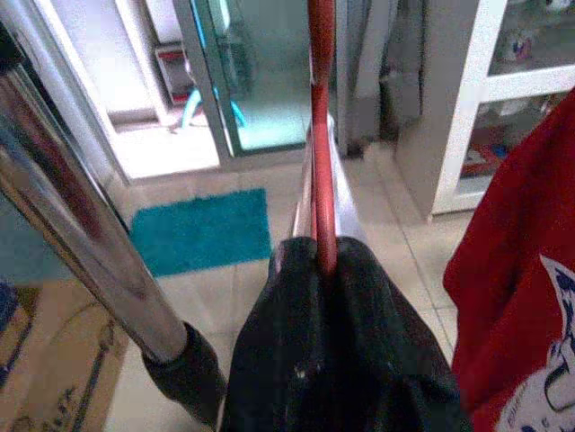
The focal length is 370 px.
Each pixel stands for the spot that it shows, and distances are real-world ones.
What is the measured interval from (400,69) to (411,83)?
0.177 feet

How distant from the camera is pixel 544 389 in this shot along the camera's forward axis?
0.838ft

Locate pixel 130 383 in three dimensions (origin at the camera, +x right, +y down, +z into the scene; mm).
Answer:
(-378, 399, 862)

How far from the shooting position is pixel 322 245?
0.082 meters

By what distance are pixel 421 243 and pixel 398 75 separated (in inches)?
19.64

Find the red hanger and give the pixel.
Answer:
[319,136]

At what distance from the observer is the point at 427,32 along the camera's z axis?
0.965 m

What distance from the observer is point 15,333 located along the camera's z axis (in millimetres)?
714

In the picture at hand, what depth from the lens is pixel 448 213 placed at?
1144 millimetres

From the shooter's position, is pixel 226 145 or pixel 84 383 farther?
pixel 226 145

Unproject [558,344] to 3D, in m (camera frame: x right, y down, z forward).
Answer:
(0.185, 0.089, 0.251)

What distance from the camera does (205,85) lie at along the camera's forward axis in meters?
1.207

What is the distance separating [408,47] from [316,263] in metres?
1.068

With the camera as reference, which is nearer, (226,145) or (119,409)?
(119,409)

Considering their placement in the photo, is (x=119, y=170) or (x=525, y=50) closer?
(x=525, y=50)

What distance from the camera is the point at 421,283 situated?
0.976 meters

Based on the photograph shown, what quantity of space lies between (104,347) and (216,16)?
0.984m

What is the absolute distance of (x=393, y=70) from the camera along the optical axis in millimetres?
1083
